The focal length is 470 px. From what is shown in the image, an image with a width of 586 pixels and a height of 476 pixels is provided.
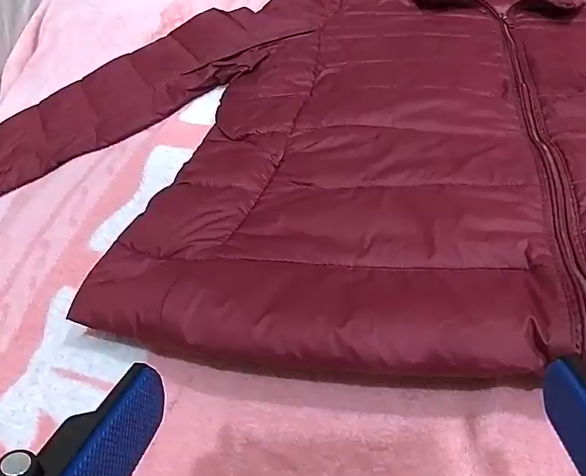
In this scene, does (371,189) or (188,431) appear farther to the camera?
(371,189)

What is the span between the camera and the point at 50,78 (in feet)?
1.744

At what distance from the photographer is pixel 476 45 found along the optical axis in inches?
15.18

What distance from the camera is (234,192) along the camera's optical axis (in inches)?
11.52

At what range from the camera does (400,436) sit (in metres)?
0.185

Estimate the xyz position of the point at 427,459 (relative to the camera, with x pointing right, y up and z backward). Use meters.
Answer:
(0.054, -0.094, -0.175)

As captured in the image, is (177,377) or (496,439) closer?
(496,439)

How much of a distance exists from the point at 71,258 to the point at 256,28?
314 millimetres

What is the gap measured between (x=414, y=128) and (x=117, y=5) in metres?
0.482

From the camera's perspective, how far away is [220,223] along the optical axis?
27.4cm

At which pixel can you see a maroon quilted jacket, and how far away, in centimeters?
[426, 187], 25.3 centimeters

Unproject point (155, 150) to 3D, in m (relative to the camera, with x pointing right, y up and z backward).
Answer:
(-0.116, 0.072, -0.376)

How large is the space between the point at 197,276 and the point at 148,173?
158 millimetres

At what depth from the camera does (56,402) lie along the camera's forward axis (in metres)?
0.228

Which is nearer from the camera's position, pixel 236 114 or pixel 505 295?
pixel 505 295

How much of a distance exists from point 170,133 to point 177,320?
0.735 ft

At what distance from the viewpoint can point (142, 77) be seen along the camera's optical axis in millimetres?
460

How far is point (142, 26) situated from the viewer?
53.6cm
